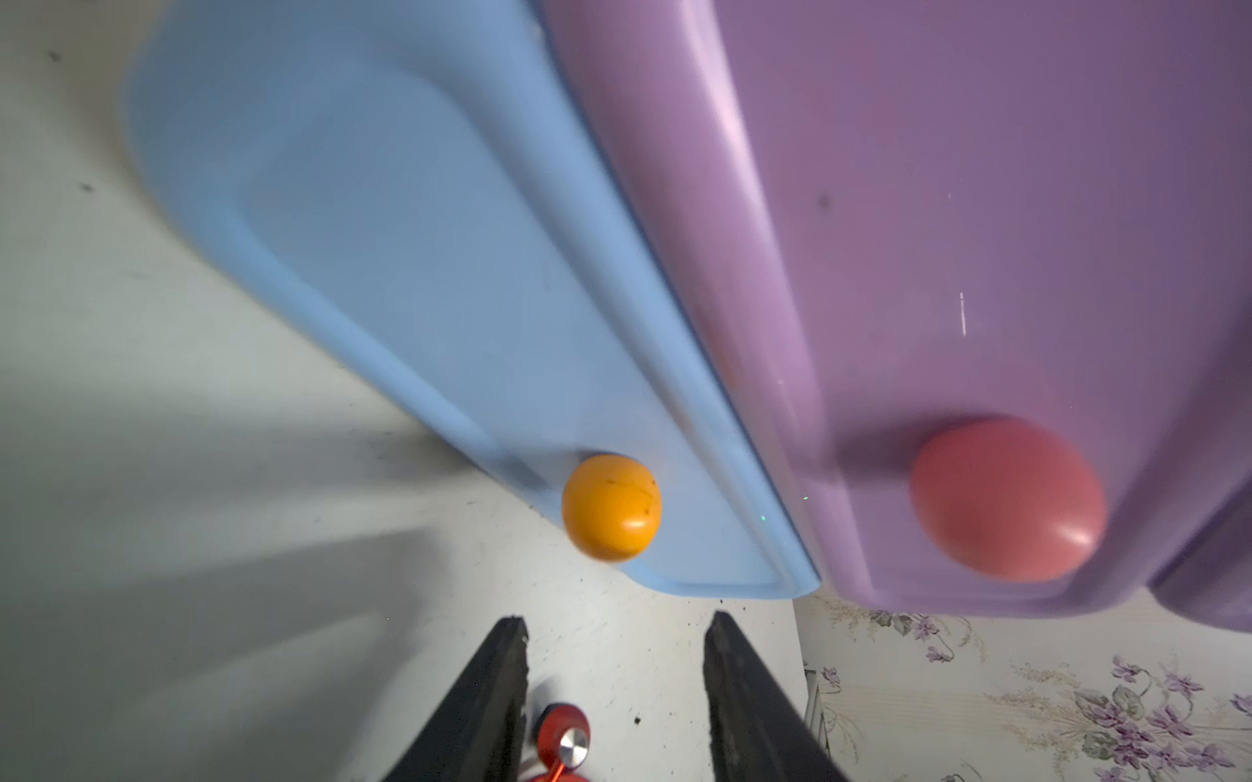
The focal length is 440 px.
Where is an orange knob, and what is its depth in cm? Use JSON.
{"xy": [610, 500], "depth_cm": 9.6}
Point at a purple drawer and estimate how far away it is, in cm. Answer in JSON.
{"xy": [941, 197], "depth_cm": 5.0}
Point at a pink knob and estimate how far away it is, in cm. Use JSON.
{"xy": [1006, 492], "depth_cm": 6.4}
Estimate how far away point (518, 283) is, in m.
0.064
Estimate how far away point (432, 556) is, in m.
0.107
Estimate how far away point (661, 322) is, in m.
0.066
